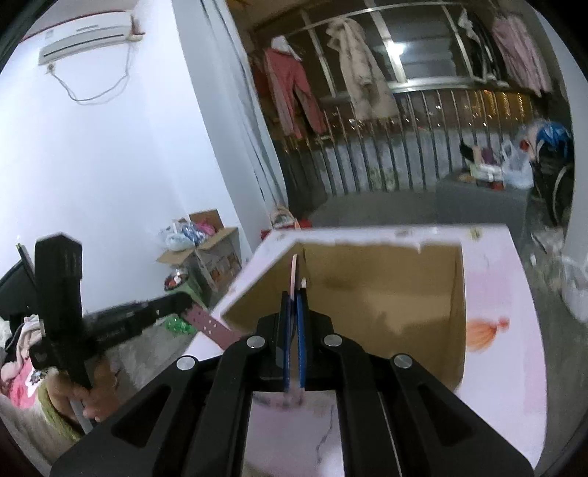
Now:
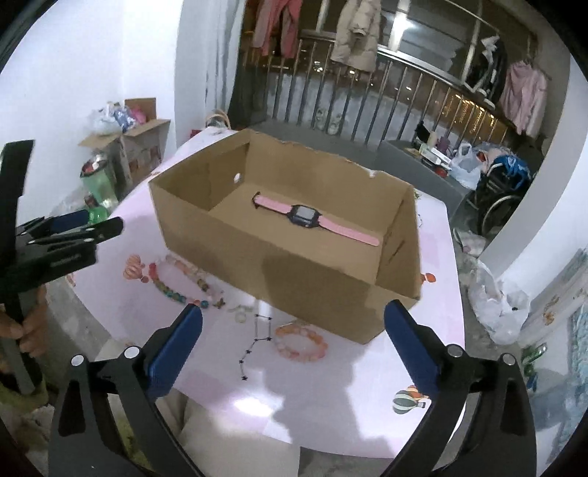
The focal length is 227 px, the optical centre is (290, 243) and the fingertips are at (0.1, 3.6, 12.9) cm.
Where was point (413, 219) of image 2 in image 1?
[461, 283]
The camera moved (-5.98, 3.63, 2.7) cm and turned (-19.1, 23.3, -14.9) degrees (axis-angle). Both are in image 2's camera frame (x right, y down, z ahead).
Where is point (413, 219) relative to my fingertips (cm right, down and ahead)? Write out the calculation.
Match in image 1: (461, 283)
Lens distortion: too large to triangulate
Depth: about 25.0 cm
Right of the camera: about 15.2 cm
Down from the camera: about -3.0 cm
From the fingertips = (right, down, depth) - fingertips = (15.2, -3.0, 25.0) - (0.1, 3.6, 12.9) = (15.1, -6.6, 12.1) cm
If I closed now, would that point be between the fingertips? no
